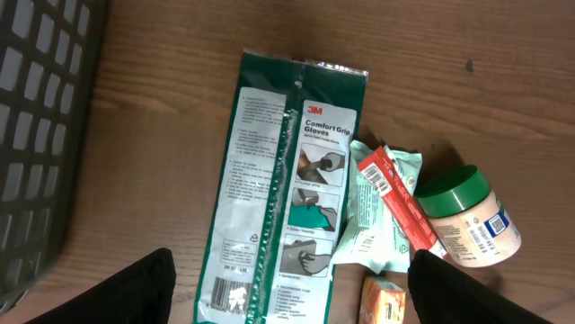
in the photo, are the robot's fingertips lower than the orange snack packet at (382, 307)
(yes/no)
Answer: No
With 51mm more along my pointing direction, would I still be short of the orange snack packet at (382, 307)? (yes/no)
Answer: Yes
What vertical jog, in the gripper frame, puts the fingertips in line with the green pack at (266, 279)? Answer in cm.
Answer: 16.1cm down
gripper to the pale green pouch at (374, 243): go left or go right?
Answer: Right
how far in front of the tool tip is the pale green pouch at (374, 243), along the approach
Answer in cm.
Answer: Roughly 15.3cm
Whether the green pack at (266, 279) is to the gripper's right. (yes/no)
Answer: No
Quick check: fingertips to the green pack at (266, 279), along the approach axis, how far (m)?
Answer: Roughly 0.139m
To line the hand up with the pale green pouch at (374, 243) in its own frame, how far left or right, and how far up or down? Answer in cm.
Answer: 8.4cm to the right; 12.6cm down
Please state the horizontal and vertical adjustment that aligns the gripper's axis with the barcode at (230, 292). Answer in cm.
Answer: 5.8cm to the left; 17.0cm down
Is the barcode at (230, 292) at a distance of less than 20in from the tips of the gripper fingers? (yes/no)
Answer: Yes
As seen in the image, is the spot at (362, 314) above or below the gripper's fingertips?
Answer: Below
